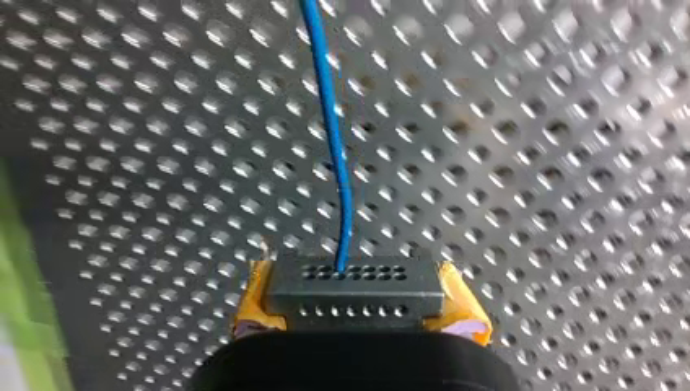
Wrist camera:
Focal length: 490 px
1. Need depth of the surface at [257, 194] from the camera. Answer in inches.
9.7 inches
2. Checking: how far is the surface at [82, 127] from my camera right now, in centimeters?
24.6 centimeters
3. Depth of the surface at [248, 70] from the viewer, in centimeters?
21.7 centimeters
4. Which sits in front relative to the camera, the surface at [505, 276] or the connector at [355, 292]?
the connector at [355, 292]
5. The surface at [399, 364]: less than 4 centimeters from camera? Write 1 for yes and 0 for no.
0
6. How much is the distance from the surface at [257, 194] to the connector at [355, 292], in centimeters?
14.4 centimeters
